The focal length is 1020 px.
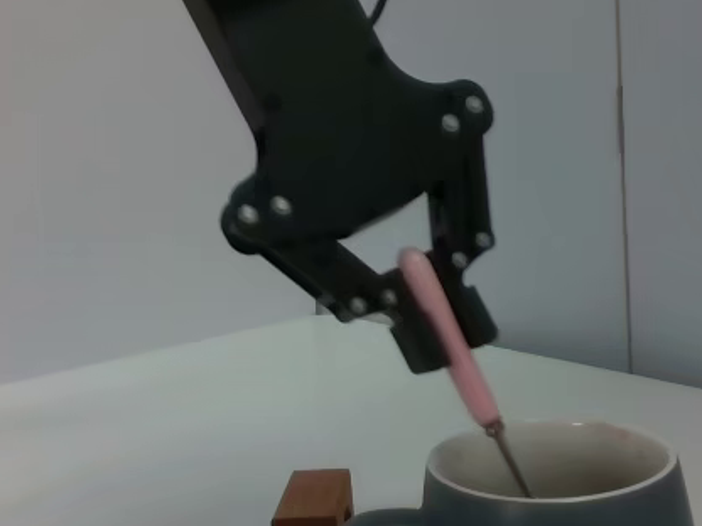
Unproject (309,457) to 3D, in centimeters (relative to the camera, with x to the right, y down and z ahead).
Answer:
(-2.5, 11.9, 61.7)

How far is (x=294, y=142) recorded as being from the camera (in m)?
0.32

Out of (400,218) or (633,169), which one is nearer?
(633,169)

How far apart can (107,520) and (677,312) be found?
413mm

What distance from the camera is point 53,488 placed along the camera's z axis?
604 millimetres

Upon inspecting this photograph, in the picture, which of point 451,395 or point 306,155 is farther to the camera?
point 451,395

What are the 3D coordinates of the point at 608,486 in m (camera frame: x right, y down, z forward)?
(0.088, 0.077, 0.348)

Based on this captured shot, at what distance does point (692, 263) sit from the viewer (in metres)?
0.70

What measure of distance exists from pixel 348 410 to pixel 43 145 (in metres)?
0.36

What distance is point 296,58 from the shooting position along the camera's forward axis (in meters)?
0.32

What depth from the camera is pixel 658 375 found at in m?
0.74

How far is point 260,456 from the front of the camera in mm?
628

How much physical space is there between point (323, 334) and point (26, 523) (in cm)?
44.8

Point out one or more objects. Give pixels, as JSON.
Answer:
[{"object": "pink spoon", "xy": [453, 346]}]

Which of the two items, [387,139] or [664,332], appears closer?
[387,139]

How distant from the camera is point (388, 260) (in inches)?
37.74

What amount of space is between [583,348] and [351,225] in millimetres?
505

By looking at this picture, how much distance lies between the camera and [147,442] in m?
0.68
